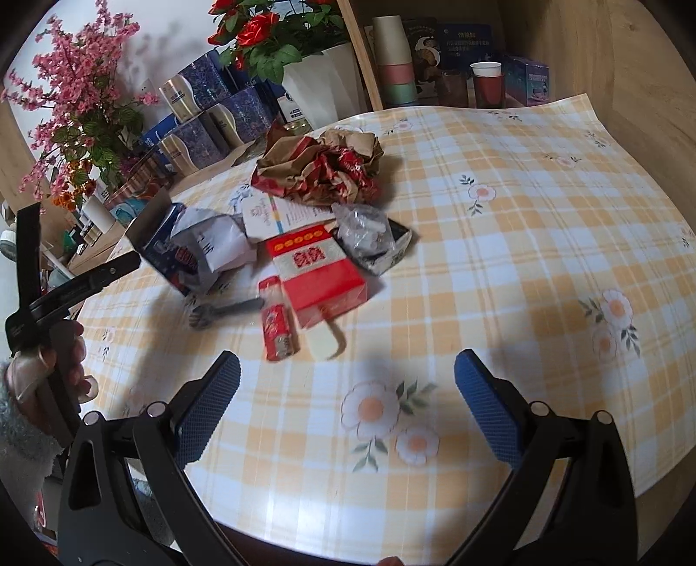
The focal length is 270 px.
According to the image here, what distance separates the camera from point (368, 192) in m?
0.248

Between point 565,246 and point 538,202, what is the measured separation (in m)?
0.062

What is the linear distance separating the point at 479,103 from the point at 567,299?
0.470 m

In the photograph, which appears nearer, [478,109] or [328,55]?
[328,55]

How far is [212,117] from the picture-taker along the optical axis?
61.3 centimetres

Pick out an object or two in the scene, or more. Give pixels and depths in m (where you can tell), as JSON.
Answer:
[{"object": "red lighter", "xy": [276, 322], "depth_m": 0.211}, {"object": "clear wrapper", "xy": [370, 235]}, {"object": "crumpled bag", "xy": [322, 167], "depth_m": 0.236}, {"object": "red box", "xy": [317, 271], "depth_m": 0.204}, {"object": "black plastic fork", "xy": [224, 311], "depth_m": 0.244}]

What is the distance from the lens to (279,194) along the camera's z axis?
0.206m

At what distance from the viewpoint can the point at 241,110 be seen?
606 mm

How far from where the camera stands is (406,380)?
6.46 inches

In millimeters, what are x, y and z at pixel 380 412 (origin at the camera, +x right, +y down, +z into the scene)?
(20, 85, 156)

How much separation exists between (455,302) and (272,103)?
746 mm

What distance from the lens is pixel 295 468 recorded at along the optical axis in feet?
0.473

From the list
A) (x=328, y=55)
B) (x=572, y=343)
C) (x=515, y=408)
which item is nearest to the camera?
(x=515, y=408)

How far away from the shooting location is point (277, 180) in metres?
0.221

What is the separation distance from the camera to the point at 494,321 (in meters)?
0.168

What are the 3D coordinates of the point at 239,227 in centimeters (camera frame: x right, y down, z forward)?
(-11.4, -5.4, 26.0)

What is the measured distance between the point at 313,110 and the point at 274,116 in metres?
0.279

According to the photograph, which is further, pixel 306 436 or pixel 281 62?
pixel 281 62
